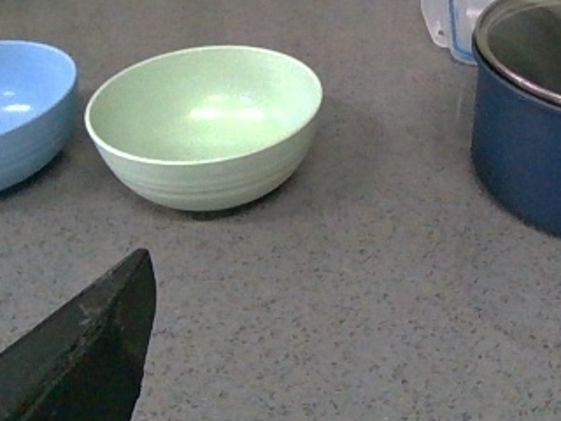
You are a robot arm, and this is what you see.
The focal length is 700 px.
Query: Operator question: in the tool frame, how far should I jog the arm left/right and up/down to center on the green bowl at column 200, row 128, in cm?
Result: left: 12.1 centimeters, down: 17.0 centimeters
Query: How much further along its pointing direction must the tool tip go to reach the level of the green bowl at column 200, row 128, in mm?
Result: 315 millimeters
